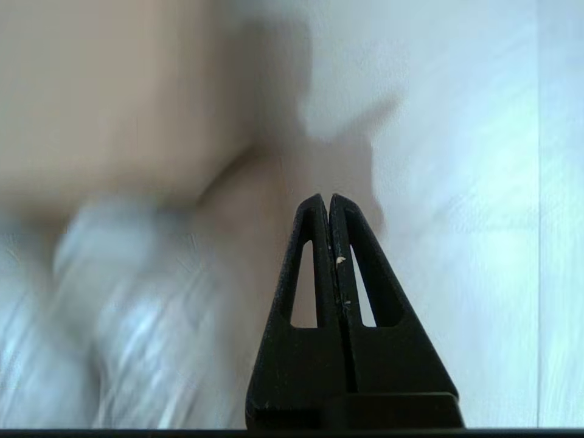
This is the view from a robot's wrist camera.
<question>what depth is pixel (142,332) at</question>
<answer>Close to 23.5 centimetres.</answer>
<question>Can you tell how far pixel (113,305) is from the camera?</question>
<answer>Maybe 23.8 centimetres.</answer>
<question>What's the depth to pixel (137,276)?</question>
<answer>The depth is 23.6 centimetres.</answer>
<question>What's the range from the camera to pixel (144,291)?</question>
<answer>I'd say 23.6 centimetres.</answer>
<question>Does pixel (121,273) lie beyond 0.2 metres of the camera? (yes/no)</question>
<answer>Yes.</answer>
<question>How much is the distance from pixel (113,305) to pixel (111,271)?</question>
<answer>Roughly 2.1 centimetres.</answer>
